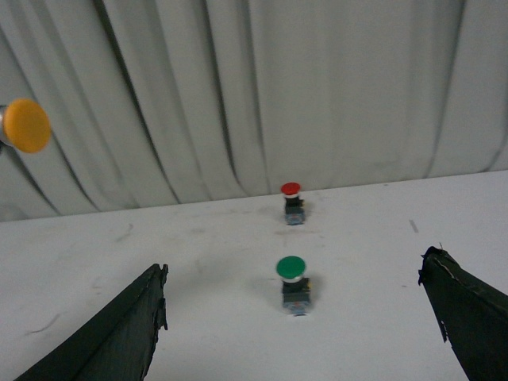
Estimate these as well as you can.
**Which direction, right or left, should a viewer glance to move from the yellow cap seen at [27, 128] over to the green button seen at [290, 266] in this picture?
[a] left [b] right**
[b] right

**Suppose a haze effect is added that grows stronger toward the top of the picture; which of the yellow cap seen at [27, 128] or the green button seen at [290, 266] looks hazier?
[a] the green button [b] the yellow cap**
[b] the yellow cap

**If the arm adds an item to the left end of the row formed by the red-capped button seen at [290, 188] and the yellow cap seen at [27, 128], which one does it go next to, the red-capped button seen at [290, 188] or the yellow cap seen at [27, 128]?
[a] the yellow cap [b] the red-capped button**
[a] the yellow cap

